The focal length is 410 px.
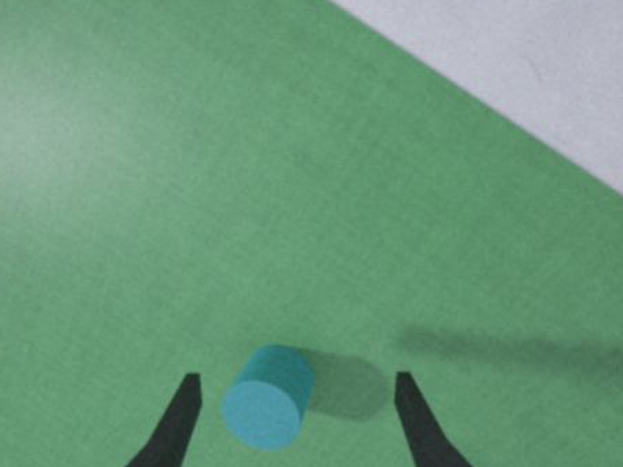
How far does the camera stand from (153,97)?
0.158 m

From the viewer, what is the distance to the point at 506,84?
13.3cm

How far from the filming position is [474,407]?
16.4 centimetres

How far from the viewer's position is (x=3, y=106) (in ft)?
0.565

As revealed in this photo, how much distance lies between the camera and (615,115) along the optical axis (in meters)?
0.129

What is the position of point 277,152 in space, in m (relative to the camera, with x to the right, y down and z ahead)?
(-0.012, -0.029, 0.153)

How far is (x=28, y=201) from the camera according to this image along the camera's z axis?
18.2 centimetres

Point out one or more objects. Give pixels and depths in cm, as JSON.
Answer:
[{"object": "cylinder", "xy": [269, 397], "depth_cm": 15.1}]

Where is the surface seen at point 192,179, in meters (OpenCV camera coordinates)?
(-0.047, -0.021, 0.163)

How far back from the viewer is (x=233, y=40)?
146 mm

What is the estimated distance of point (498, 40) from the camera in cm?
13.1
